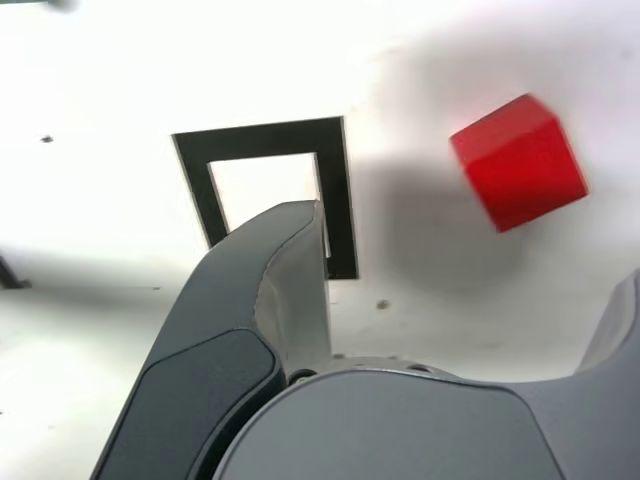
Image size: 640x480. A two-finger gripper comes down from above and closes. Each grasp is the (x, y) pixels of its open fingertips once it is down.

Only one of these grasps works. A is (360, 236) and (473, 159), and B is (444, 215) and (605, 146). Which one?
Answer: B

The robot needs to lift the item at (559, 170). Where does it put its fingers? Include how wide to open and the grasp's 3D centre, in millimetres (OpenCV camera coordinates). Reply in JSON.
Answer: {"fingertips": [[446, 185], [575, 120]], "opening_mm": 62, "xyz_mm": [92, -41, 188]}

